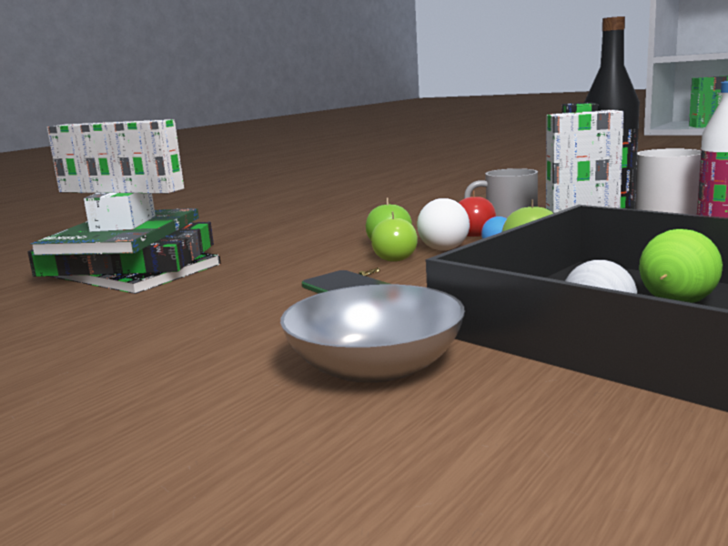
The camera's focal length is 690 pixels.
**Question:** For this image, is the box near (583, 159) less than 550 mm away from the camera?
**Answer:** No

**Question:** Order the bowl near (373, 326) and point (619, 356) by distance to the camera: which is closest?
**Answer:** Point (619, 356) is the nearer one.

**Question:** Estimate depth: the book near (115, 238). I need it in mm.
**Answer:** About 897 mm.

